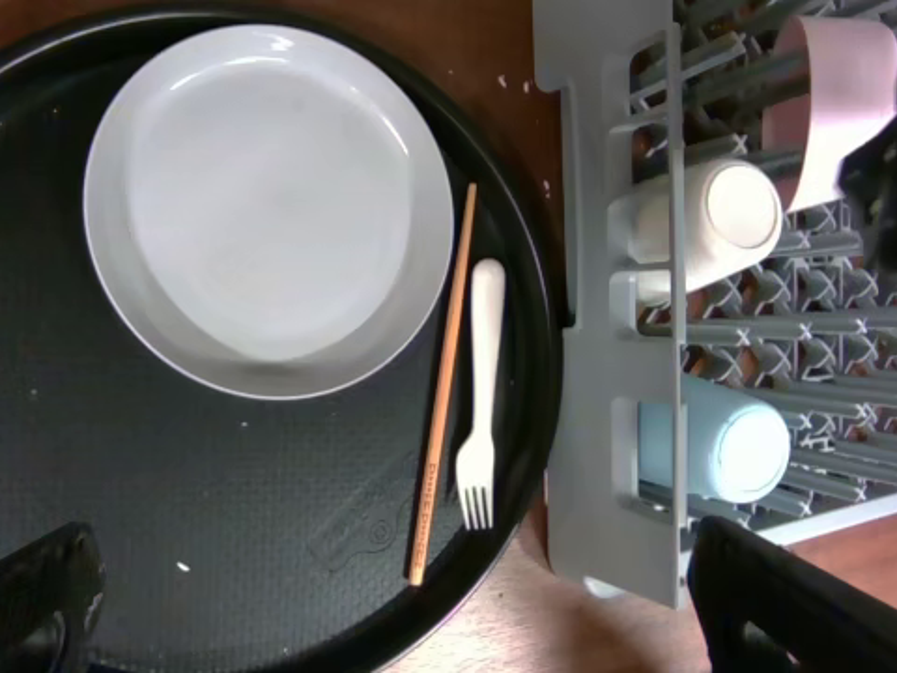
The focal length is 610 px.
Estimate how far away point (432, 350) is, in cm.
36.1
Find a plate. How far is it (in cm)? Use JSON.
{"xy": [270, 208], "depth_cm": 32.0}
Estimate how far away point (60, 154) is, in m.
0.283
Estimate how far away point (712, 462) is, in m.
0.315
